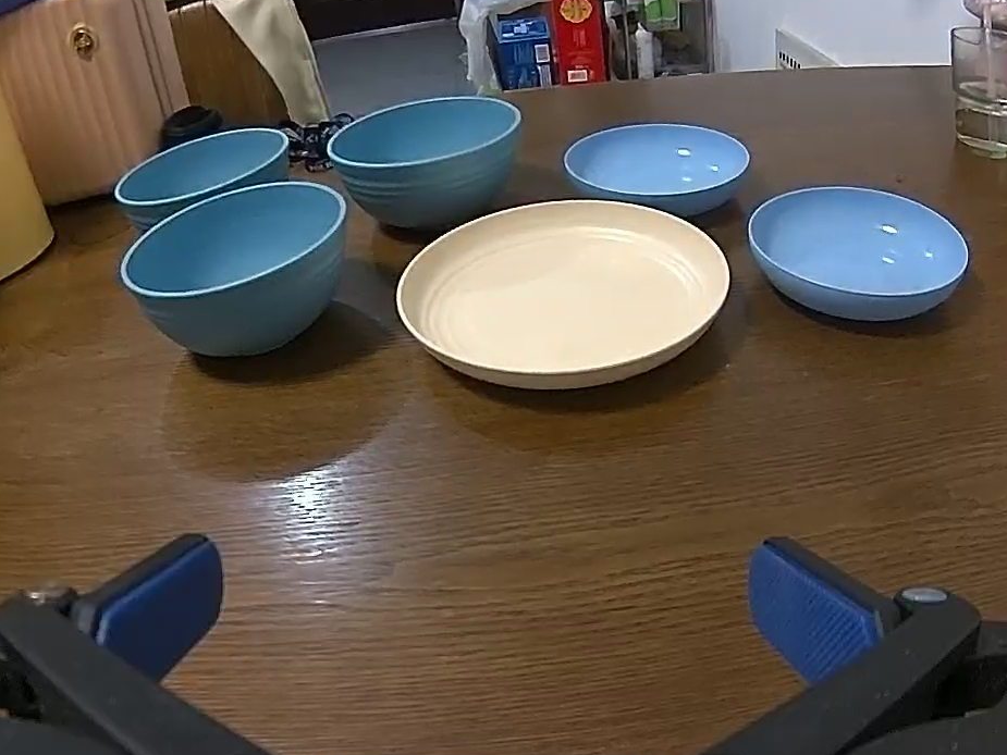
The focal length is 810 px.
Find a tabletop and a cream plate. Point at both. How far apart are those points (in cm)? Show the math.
Tabletop: at (594, 547), depth ≈ 33.2 cm
Cream plate: at (562, 286), depth ≈ 50.0 cm
Gap in the image plane ≈ 12.4 cm
Depth gap = 50.0 - 33.2 = 16.8 cm
Total distance = √(gap in the image plane² + depth gap²) = √(12.4² + 16.8²) = 20.9 cm
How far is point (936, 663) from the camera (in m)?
0.070
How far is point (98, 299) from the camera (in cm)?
59.4
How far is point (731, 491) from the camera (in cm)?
34.8
